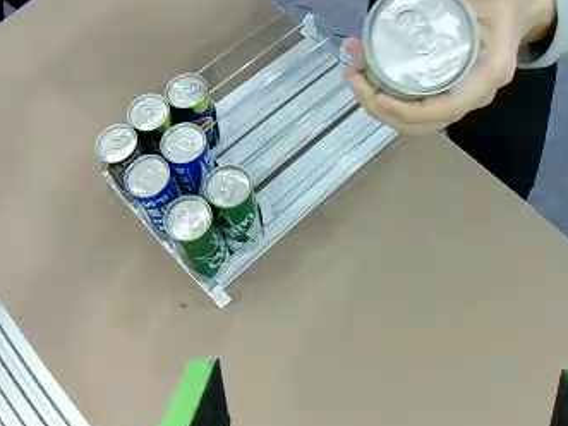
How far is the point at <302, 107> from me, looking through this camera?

85 centimetres

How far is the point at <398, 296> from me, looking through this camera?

73 centimetres

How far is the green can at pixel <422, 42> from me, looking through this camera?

35 centimetres

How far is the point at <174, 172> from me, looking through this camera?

69 centimetres

